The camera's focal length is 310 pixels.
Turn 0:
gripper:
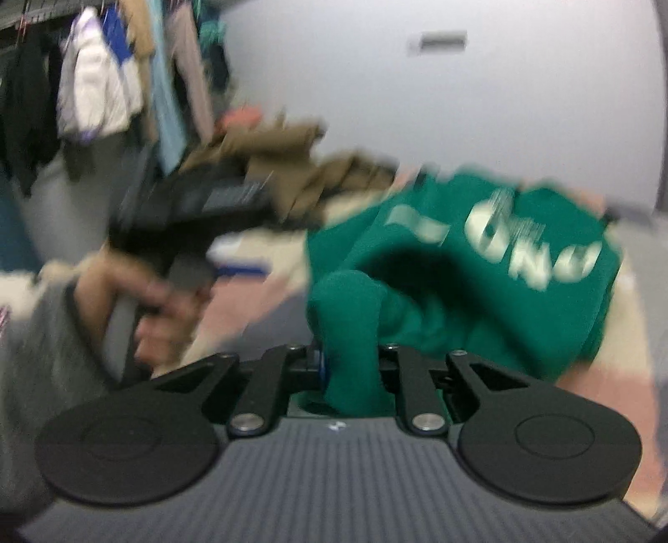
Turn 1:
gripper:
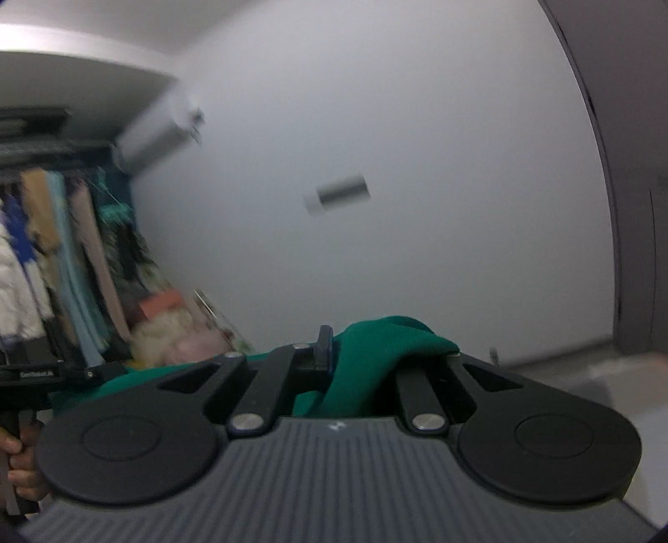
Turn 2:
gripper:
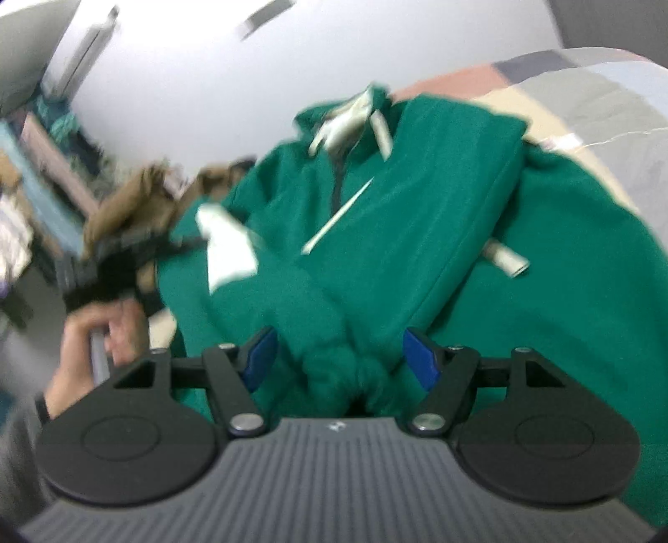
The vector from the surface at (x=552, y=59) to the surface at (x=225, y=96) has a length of 1.70 meters.
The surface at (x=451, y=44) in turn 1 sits 1.23 meters from the camera.
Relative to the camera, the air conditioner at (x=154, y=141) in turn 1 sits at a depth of 1.76 meters.
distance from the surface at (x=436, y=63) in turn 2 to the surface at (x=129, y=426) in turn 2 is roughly 1.76 meters
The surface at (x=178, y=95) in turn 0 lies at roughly 1.49 meters from the camera.
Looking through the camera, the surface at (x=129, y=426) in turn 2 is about 0.05 meters away.
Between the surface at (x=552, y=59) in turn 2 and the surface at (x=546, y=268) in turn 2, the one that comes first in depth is the surface at (x=546, y=268) in turn 2.
